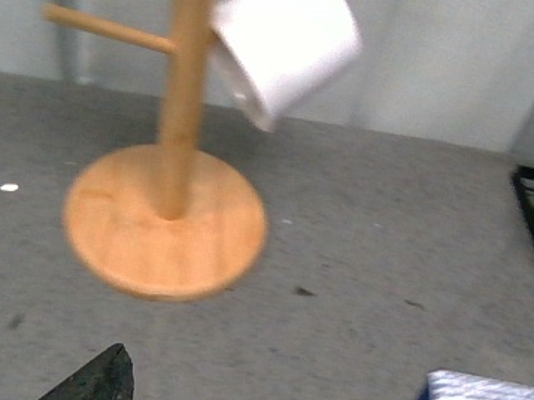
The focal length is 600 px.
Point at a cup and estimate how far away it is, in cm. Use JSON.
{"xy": [287, 32], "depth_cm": 30.4}
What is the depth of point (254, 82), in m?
0.304
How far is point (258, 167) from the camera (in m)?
0.468
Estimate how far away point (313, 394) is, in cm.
35.4
